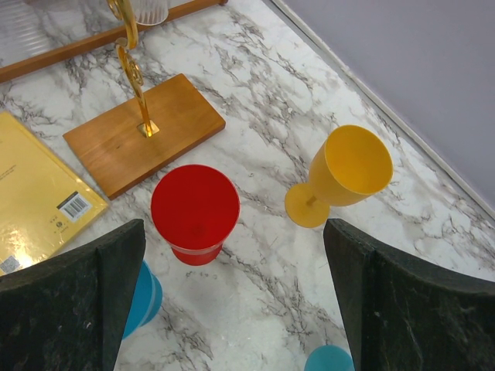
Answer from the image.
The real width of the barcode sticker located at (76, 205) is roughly 3.2 cm.
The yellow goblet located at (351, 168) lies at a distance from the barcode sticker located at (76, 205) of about 36.8 cm.
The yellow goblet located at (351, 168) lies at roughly 38.4 cm from the camera.
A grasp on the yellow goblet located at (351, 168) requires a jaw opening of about 7.3 cm.
